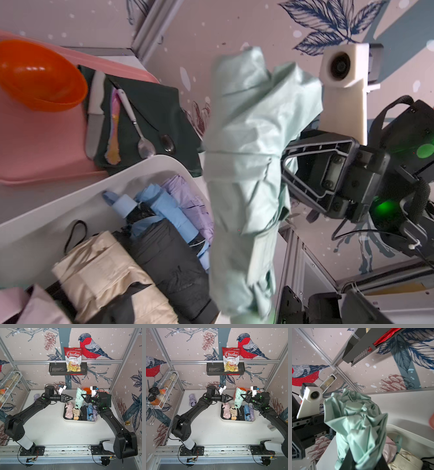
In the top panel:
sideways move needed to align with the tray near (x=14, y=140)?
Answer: The sideways correction needed to align the end effector with the tray near (x=14, y=140) is 12.7 inches to the left.
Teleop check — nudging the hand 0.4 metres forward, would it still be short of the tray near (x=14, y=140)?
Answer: no
